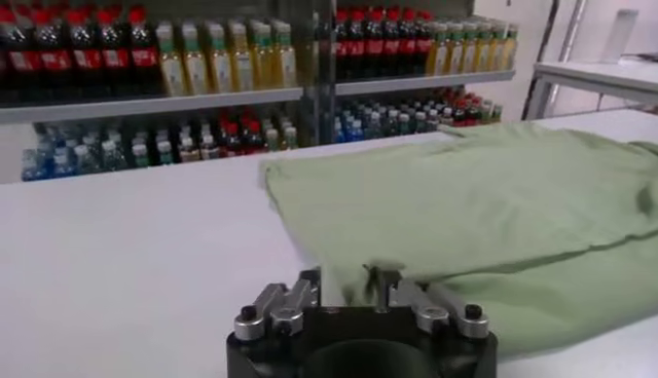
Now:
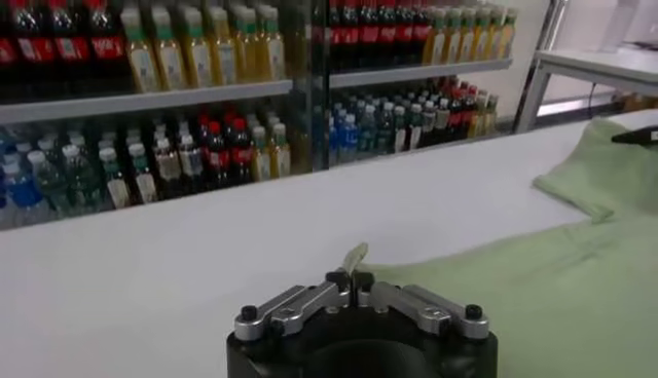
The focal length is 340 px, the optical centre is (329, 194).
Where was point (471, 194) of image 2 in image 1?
[425, 167]
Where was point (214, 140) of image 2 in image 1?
[231, 140]
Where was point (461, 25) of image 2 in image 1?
[462, 38]
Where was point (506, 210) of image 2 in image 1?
[450, 177]
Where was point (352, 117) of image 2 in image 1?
[358, 123]
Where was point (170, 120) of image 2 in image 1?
[194, 122]
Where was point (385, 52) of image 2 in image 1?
[389, 64]
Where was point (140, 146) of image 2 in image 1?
[167, 143]
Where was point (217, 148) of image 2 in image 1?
[234, 147]
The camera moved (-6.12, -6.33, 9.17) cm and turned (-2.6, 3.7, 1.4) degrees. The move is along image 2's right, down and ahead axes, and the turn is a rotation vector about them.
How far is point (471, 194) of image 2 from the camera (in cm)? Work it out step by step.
Same point in image 1: (425, 167)
Lens distortion: small
With the camera's turn undone = (425, 167) rotated by (2.6, -3.7, -1.4) degrees = (401, 150)
Parallax in x = 401 - 471 = -70 px
Pixels from centre = 401 - 329 = 72 px
Depth = (focal length * move right - pixels from centre * move ahead) / parallax = (340 * (-6.12) - 72 * 9.17) / (-70) = (-2080.8 - 660.24) / (-70) = -2741.04 / (-70) = 39.2 cm
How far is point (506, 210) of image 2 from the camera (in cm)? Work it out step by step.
Same point in image 1: (450, 177)
Lens distortion: small
With the camera's turn undone = (450, 177) rotated by (2.6, -3.7, -1.4) degrees = (426, 159)
Parallax in x = 426 - 506 = -80 px
Pixels from centre = 426 - 329 = 97 px
Depth = (focal length * move right - pixels from centre * move ahead) / parallax = (340 * (-6.12) - 97 * 9.17) / (-80) = (-2080.8 - 889.49) / (-80) = -2970.29 / (-80) = 37.1 cm
